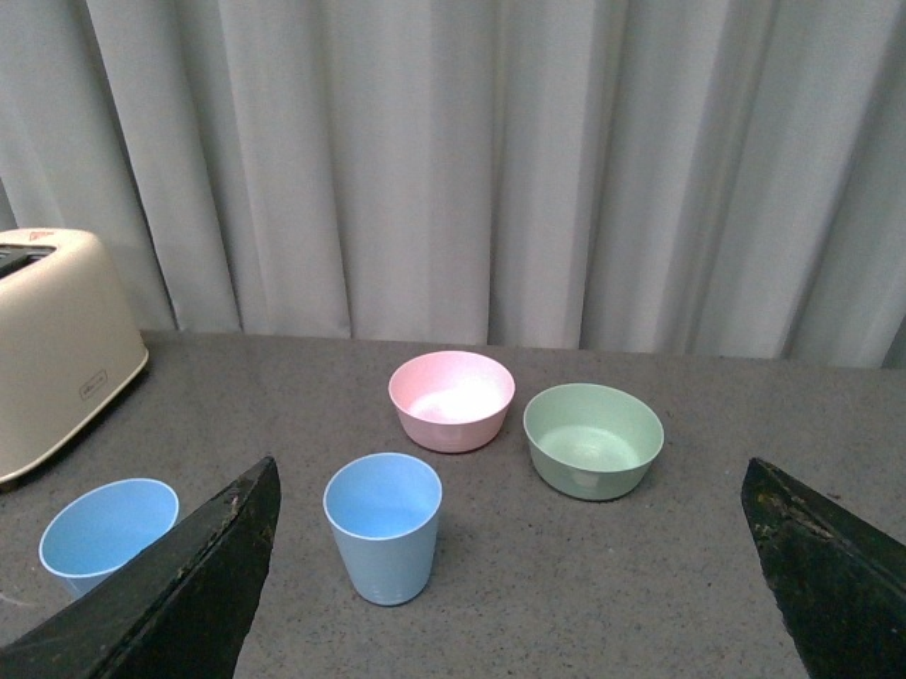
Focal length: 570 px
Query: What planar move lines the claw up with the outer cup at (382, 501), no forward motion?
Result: 60 mm left and 234 mm down
